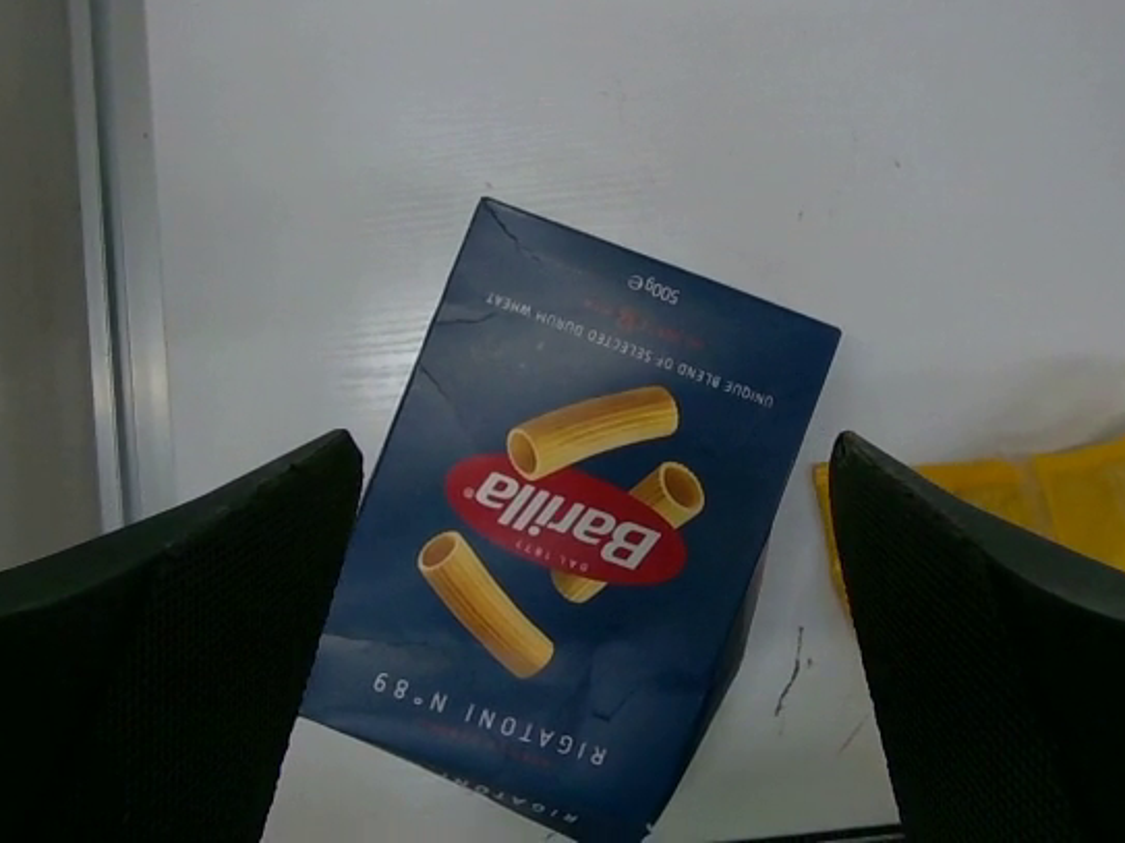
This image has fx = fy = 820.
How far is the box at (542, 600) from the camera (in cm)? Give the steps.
Physical span ≈ 19.7 cm
Opposite edges: (472, 787), (670, 266)
Span in the image = √((670 - 472)² + (787 - 266)²) = 557 px
Distance = focal length × physical span / span in the image = 820 × 19.7 / 557 = 29.0 cm
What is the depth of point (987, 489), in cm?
34.0
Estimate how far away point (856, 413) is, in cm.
36.1
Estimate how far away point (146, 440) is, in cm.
35.8
